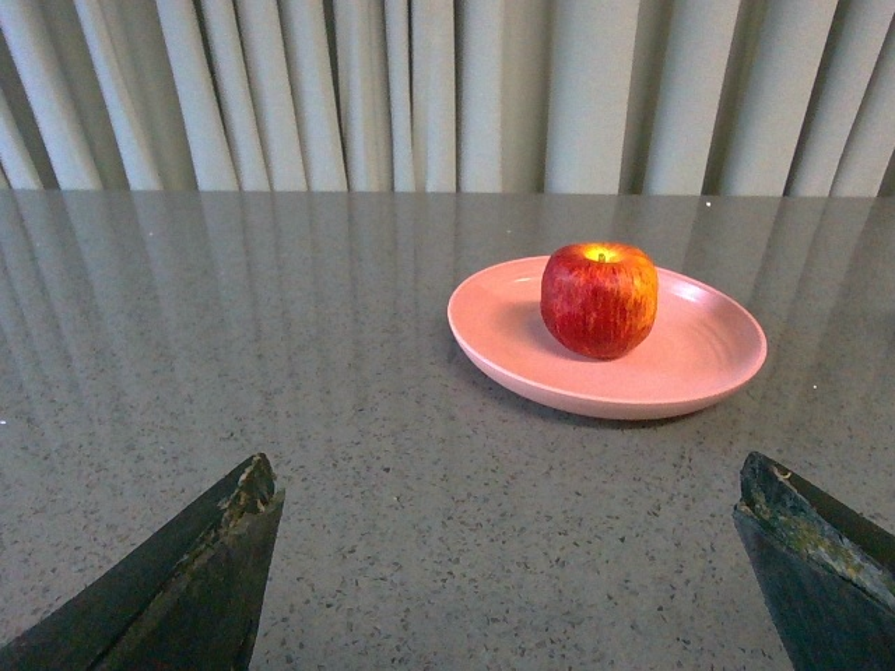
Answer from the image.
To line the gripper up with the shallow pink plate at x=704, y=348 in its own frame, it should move 6.1 inches right and 4.4 inches down.
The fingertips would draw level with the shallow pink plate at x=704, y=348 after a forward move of 9.0 inches.
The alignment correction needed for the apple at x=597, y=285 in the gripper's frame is 3.0 inches right and 2.4 inches down.
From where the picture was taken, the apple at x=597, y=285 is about 12.4 inches away.
